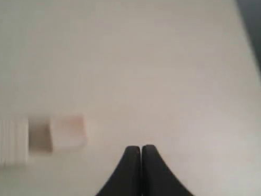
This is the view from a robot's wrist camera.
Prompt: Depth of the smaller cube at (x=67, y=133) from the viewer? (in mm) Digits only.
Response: 293

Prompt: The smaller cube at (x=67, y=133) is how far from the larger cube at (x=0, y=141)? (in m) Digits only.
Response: 0.067

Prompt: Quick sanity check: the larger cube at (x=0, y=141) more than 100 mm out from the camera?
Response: Yes.

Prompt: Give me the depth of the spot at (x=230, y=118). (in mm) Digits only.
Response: 438

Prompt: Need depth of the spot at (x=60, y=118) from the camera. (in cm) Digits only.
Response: 29.7

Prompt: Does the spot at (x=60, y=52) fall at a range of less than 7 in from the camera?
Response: No.

